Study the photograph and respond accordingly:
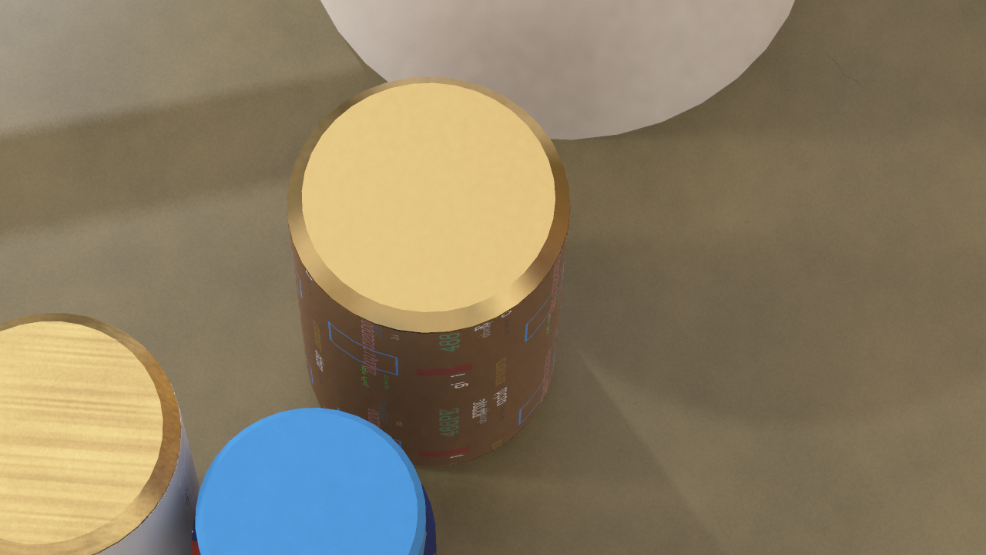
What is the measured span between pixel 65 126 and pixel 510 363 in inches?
7.27

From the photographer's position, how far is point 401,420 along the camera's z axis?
724mm

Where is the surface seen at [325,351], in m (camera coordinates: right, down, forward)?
(-0.046, 0.020, 0.710)

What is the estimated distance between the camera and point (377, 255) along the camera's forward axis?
2.193 feet

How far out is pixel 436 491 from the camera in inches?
29.88

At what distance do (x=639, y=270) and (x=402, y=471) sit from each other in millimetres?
171

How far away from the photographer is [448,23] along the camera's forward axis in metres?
0.751

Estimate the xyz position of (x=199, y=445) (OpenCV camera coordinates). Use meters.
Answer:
(-0.086, 0.049, 0.763)

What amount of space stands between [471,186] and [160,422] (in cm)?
10.4

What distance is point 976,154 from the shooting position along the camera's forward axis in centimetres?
80.6

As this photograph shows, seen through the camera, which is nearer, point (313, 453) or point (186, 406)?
point (313, 453)

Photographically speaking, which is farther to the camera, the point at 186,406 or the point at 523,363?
the point at 186,406

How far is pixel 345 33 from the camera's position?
81.4 cm

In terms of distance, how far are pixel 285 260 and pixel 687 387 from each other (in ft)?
0.418

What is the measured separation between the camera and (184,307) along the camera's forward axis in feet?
2.562

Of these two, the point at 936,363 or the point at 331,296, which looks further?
the point at 936,363

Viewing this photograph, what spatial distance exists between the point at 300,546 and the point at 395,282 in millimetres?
76

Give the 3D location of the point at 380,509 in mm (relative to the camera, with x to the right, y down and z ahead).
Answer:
(-28, 57, 635)

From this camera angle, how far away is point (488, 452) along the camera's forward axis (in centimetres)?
75.9

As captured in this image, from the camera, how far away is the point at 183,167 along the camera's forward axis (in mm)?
800

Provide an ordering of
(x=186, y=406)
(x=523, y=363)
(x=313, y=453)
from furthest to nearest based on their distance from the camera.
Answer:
1. (x=186, y=406)
2. (x=523, y=363)
3. (x=313, y=453)

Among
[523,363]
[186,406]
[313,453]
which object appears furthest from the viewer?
[186,406]

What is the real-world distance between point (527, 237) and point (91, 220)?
0.586 ft
